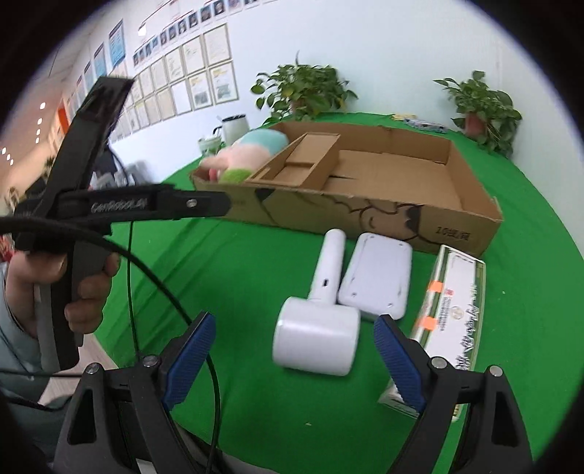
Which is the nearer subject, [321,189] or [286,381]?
[286,381]

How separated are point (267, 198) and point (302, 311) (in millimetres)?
160

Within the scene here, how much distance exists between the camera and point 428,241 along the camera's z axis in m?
0.227

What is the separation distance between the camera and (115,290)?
25.0cm

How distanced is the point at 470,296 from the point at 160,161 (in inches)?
95.71

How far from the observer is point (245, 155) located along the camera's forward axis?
0.309 meters

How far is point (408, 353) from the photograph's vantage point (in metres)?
0.074

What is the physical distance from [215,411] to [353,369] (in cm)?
12.1

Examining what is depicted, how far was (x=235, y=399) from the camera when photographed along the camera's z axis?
0.492ft

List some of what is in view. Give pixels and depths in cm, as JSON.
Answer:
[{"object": "shallow cardboard box", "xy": [471, 204], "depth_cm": 25.3}, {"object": "green-and-white carton", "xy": [453, 310], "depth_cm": 14.8}, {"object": "pink plush pig", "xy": [245, 157], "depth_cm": 30.8}]

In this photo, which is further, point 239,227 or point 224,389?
point 239,227

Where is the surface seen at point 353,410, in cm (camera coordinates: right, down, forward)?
(4.6, 12.3, 13.5)

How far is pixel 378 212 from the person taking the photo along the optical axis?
22.6 cm

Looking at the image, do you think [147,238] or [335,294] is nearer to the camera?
[335,294]

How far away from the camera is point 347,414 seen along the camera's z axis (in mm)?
134

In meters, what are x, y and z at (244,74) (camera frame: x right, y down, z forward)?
(-0.298, -1.078, 1.034)

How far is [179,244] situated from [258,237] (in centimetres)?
12.7

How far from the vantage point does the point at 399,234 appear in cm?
23.7
